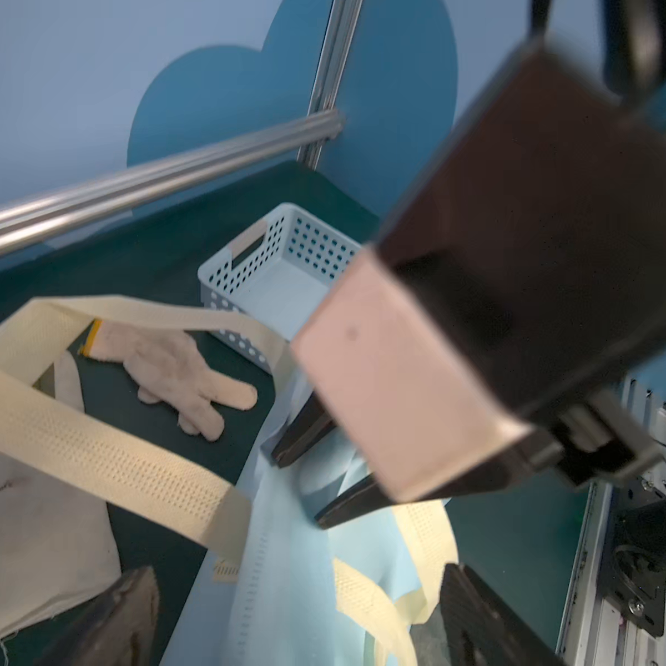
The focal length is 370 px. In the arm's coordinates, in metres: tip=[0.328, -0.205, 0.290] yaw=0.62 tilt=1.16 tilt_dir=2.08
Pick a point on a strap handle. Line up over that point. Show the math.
Strap handle: at (98, 445)
Going straight down, the gripper lands at: (275, 599)
Offset right in the picture ≈ -0.071 m
Offset up in the picture ≈ 0.049 m
Picture right, in the arm's axes = (cos(yaw), sin(yaw)) = (cos(0.62), sin(0.62)) = (0.814, 0.581)
Picture up, in the arm's axes = (-sin(yaw), cos(yaw)) = (-0.581, 0.814)
Move = offset right · picture right + offset up · picture up = -0.071 · (0.814, 0.581) + 0.049 · (-0.581, 0.814) = (-0.086, -0.001) m
Goal = tip + move = (0.328, -0.205) + (-0.086, -0.001) = (0.242, -0.206) m
Length of the move = √((-0.086)² + (-0.001)²) = 0.086 m
Lined up before moving (within 0.02 m)? 0.086 ≥ 0.02, so no
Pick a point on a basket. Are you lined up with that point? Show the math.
Basket: at (237, 270)
Going straight down, the gripper lands at: (275, 599)
Offset right in the picture ≈ -0.031 m
Offset up in the picture ≈ 0.364 m
Picture right, in the arm's axes = (cos(yaw), sin(yaw)) = (cos(0.62), sin(0.62)) = (0.814, 0.581)
Picture up, in the arm's axes = (-sin(yaw), cos(yaw)) = (-0.581, 0.814)
Move = offset right · picture right + offset up · picture up = -0.031 · (0.814, 0.581) + 0.364 · (-0.581, 0.814) = (-0.237, 0.278) m
Goal = tip + move = (0.328, -0.205) + (-0.237, 0.278) = (0.091, 0.073) m
Length of the move = √((-0.237)² + 0.278²) = 0.365 m
Lined up (within 0.02 m)? 0.365 ≥ 0.02, so no
